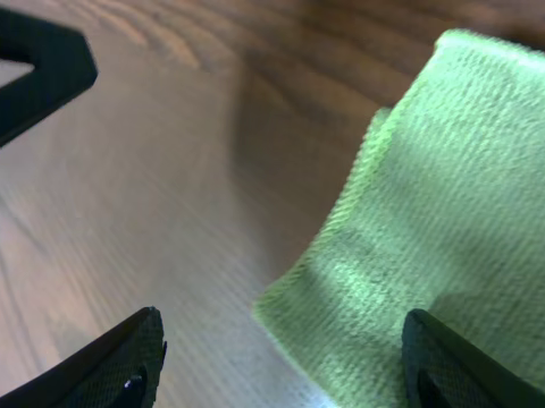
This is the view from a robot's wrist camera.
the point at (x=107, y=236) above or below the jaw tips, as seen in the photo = above
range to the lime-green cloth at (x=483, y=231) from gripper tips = 2.5 inches
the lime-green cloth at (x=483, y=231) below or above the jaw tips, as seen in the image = above
